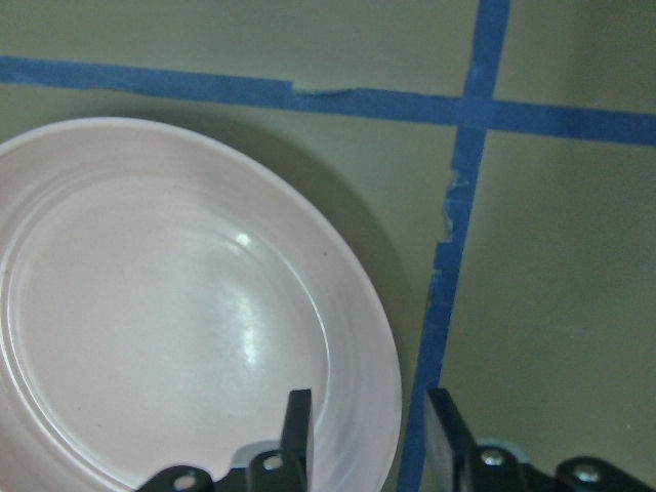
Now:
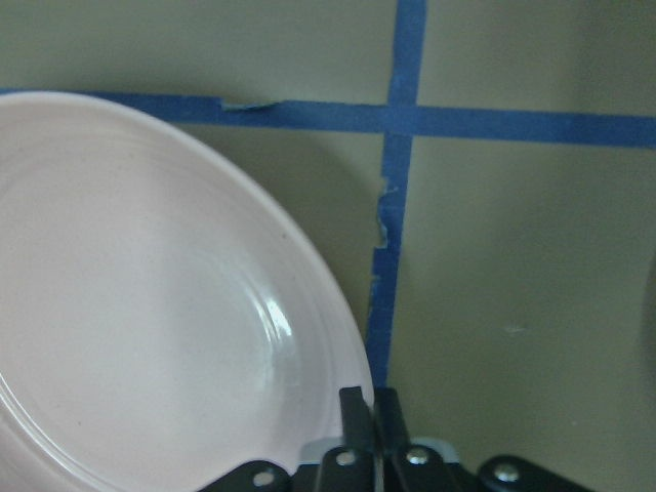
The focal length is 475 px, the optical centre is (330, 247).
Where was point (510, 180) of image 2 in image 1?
[584, 179]
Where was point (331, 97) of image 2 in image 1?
[406, 87]
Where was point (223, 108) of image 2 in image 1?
[294, 92]
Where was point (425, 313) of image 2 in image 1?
[485, 310]
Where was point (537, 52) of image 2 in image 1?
[621, 51]
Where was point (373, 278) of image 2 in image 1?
[434, 272]
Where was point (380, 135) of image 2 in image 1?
[453, 128]
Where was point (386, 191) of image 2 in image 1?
[455, 184]
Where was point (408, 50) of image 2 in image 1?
[489, 43]
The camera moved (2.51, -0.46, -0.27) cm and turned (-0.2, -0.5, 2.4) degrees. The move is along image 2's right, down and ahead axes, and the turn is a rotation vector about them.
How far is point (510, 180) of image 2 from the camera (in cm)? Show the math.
Match in image 1: (584, 179)
Lens distortion: small
Without the rotation = (584, 179) rotated by (0.2, 0.5, -2.4) degrees = (586, 166)
Parallax in x = 586 - 510 = 76 px
Pixels from centre = 586 - 330 = 256 px
Depth = (focal length * move right - pixels from centre * move ahead) / parallax = (475 * 2.51 - 256 * (-0.27)) / 76 = (1192.25 - (-69.12)) / 76 = 1261.37 / 76 = 16.6 cm
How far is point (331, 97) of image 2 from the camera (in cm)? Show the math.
Match in image 1: (406, 87)
Lens distortion: small
Without the rotation = (406, 87) rotated by (0.2, 0.5, -2.4) degrees = (404, 82)
Parallax in x = 404 - 331 = 73 px
Pixels from centre = 404 - 330 = 74 px
Depth = (focal length * move right - pixels from centre * move ahead) / parallax = (475 * 2.51 - 74 * (-0.27)) / 73 = (1192.25 - (-19.98)) / 73 = 1212.23 / 73 = 16.6 cm
